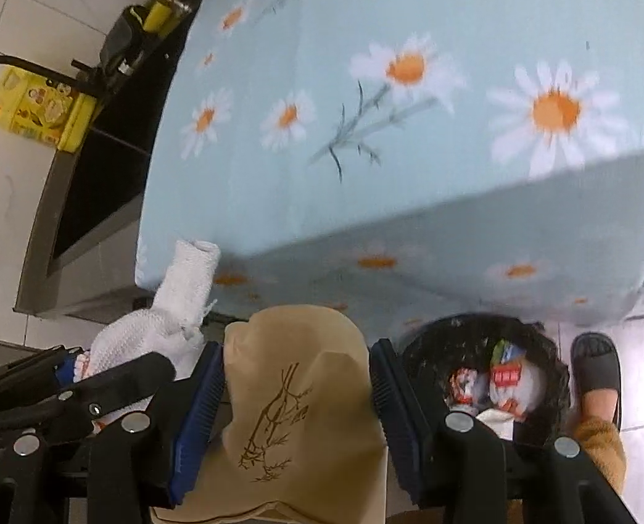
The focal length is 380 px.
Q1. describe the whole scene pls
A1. Looking down, a light blue cloth with white flowers covers a table, and the gripper in the foreground has a tan item with a dark plant design between its jaws. A white knitted glove is on the left, and a black-lined bin with wrappers in it is on the right next to someone's foot. The floor is pale tile, with a dark cabinet or counter and a yellow package at upper left.

Q2. From the camera, how far is the point at x=502, y=521?
A2. Around 5.0 cm.

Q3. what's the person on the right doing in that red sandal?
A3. The footwear is black, not red, and the foot is just resting on the floor by the bin.

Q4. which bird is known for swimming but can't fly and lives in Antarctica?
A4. The penguin

Q5. Can you see whether the point at x=515, y=299 or the black trash bin at pixel x=429, y=342 is farther from the camera?
A5. The black trash bin at pixel x=429, y=342.

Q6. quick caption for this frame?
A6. A black gripper holds a tan piece of material with a branch print in front of a table covered by a floral cloth.

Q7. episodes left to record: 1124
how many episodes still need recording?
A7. 1124 episodes

Q8. Where along the depth axis is the point at pixel x=298, y=416, counting from the camera?
A8. Around 9.9 cm.

